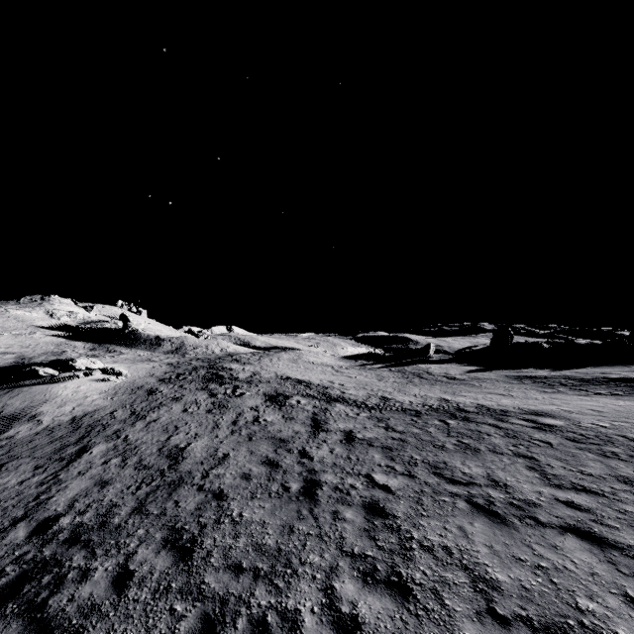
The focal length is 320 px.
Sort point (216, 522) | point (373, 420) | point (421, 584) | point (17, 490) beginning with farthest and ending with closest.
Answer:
point (373, 420), point (17, 490), point (216, 522), point (421, 584)

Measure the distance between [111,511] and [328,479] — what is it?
5670mm

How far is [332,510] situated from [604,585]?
479cm

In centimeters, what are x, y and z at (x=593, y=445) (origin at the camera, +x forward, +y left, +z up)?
(1062, -928, -430)

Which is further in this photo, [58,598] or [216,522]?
[216,522]

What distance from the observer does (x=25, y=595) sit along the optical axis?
548cm

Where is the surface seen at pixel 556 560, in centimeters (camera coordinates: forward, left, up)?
(541, -408, -415)

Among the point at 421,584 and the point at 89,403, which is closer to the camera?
the point at 421,584

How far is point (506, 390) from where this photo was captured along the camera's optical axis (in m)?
22.6

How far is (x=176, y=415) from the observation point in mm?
16953

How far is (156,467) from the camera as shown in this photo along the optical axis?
10.8m

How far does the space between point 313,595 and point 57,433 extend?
15948 millimetres

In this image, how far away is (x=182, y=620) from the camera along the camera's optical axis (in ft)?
15.5

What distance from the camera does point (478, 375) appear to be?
30859 millimetres

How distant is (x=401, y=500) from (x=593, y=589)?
357 centimetres

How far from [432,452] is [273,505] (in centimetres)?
569

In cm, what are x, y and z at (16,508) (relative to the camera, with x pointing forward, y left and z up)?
(867, 822, -524)

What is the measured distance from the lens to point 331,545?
616cm

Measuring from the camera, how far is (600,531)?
20.1ft

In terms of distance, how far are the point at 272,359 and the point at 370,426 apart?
2554cm

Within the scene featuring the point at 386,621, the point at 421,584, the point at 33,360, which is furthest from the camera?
the point at 33,360

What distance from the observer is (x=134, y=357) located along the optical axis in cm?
4259
